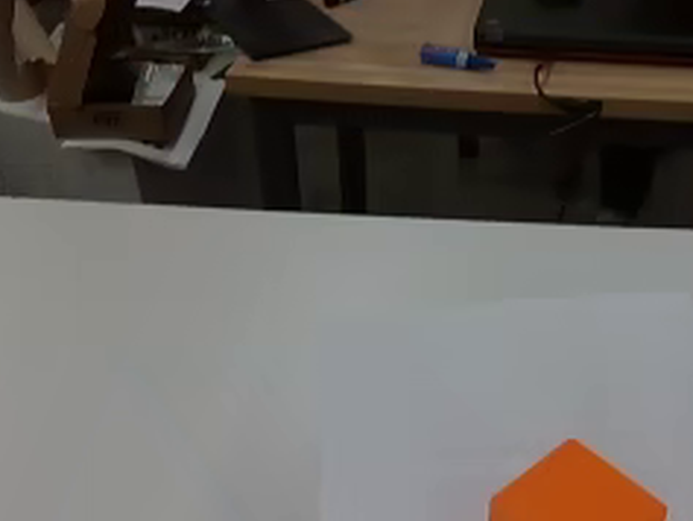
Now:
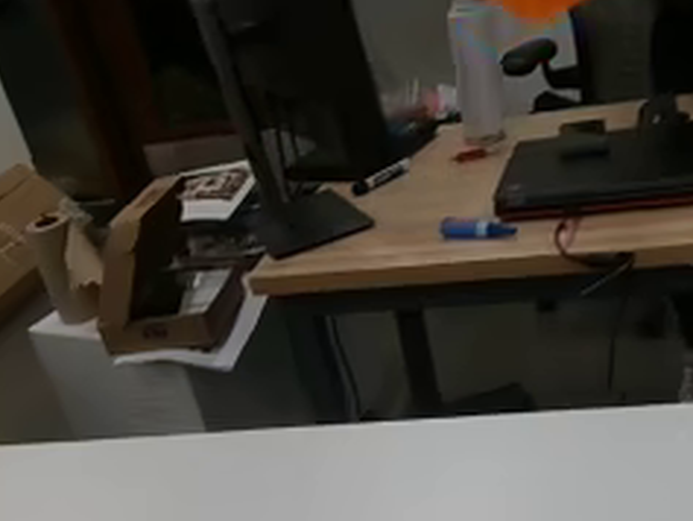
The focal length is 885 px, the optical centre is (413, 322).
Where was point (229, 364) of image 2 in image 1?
[183, 163]
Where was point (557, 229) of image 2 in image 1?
[535, 70]
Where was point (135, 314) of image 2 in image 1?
[87, 98]
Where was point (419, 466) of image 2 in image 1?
[449, 257]
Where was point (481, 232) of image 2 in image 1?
[460, 63]
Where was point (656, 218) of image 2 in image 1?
[622, 72]
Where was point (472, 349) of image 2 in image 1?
[393, 183]
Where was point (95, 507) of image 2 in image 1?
[151, 262]
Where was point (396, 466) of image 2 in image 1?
[428, 255]
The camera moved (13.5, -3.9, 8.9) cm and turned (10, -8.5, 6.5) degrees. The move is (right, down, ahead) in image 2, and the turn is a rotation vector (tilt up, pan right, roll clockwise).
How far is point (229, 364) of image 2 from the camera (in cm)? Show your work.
Match in image 1: (183, 163)
Lens distortion: small
Without the rotation = (183, 163) rotated by (-10, 8.5, -6.5) degrees = (314, 340)
Shift in x = 314 − 229 = 85 px
Pixels from centre = 314 − 413 = -99 px
Depth = (focal length × move right − pixels from centre × move ahead) ÷ shift = (885 × 13.5 − (-99) × 8.9) ÷ 85 = (11947.5 − (-881.1)) ÷ 85 = 12828.6 ÷ 85 = 150.9 cm
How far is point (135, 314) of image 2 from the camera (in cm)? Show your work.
Match in image 1: (87, 98)
Lens distortion: small
Without the rotation = (87, 98) rotated by (-10, 8.5, -6.5) degrees = (222, 291)
Shift in x = 222 − 135 = 87 px
Pixels from centre = 222 − 413 = -191 px
Depth = (focal length × move right − pixels from centre × move ahead) ÷ shift = (885 × 13.5 − (-191) × 8.9) ÷ 87 = (11947.5 − (-1699.9)) ÷ 87 = 13647.4 ÷ 87 = 156.9 cm
